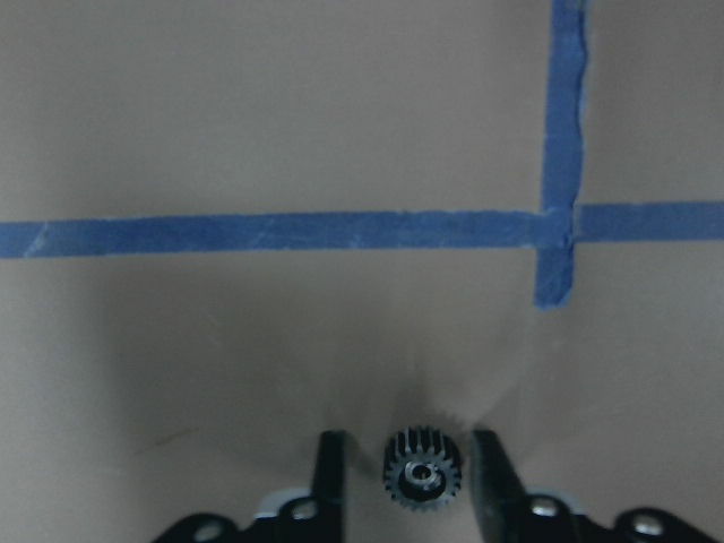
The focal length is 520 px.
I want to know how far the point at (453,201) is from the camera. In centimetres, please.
13.6

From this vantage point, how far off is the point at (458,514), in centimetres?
11.0

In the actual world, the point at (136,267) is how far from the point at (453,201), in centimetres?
8.8

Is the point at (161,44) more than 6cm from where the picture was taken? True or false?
true

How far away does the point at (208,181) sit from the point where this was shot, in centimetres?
13.8

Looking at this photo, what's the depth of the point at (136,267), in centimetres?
14.5

